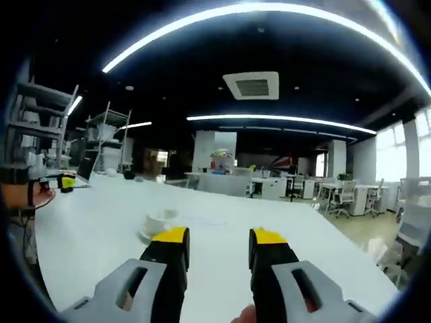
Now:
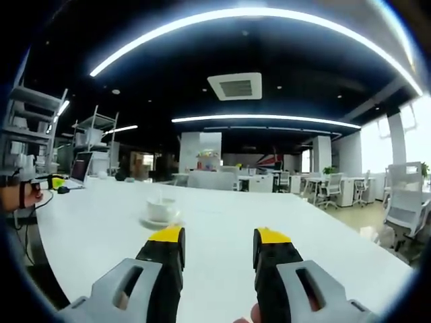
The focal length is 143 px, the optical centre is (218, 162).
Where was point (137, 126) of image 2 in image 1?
[151, 123]
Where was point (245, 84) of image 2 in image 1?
[262, 83]
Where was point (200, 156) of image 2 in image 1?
[214, 156]
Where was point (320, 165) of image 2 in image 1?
[334, 171]
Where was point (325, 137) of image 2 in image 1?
[341, 141]
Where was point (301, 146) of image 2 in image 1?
[316, 149]
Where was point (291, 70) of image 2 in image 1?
[309, 70]
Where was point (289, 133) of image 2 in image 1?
[305, 136]
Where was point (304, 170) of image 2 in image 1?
[318, 174]
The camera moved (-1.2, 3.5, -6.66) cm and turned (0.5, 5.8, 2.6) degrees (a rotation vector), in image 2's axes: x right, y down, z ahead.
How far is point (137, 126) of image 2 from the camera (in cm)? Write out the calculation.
Match in image 1: (151, 123)
Lens distortion: too large to triangulate
Estimated depth ~ 491.4 cm
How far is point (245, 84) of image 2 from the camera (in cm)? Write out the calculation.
Match in image 1: (262, 83)
Lens distortion: too large to triangulate
Estimated depth ~ 228.9 cm
